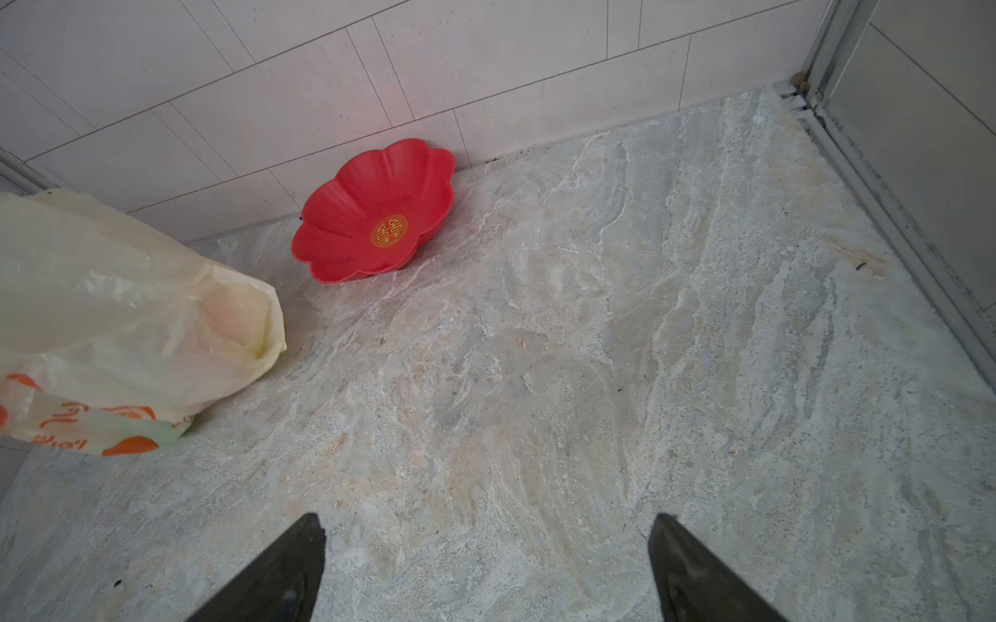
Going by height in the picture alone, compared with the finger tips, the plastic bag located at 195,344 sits higher.
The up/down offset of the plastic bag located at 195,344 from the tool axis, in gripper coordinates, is 10 cm down.
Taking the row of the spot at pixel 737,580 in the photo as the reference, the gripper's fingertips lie above it.
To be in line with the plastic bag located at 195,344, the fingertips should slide 32 cm left.
